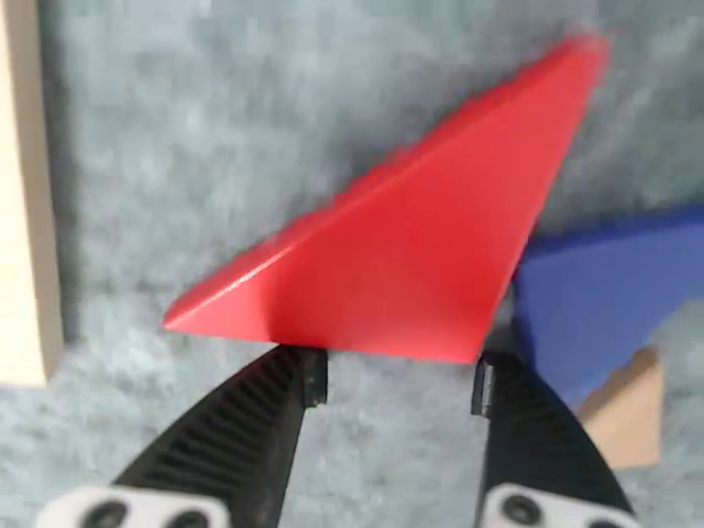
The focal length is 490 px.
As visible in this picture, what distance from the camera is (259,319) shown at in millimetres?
106

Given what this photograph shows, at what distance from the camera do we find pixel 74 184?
0.321ft

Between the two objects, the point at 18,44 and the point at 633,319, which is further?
the point at 633,319

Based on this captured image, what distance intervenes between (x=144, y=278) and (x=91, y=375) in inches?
1.44

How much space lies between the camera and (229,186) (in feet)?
0.317

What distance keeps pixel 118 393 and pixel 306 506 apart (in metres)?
0.067

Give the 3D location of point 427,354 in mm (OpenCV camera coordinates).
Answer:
(14, 20, 111)

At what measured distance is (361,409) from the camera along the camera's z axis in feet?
0.427

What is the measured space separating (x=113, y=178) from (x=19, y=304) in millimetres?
34

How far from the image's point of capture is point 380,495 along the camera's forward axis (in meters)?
0.150

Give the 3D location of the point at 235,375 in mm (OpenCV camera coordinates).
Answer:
(-26, 23, 102)

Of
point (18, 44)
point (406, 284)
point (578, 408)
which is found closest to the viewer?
point (18, 44)

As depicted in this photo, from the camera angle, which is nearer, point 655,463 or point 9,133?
point 9,133

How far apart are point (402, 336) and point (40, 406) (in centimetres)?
10.2

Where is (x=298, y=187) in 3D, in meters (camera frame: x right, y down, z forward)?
(-0.013, -0.015, 0.096)

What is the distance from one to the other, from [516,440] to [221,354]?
0.070m

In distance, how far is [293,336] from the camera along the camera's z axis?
10.9cm

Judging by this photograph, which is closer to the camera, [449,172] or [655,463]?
[449,172]

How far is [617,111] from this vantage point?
87 millimetres

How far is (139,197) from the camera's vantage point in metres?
0.099

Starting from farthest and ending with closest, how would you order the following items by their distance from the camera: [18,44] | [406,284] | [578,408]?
1. [578,408]
2. [406,284]
3. [18,44]

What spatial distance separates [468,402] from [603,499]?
52mm

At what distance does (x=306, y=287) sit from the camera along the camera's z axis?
100 mm
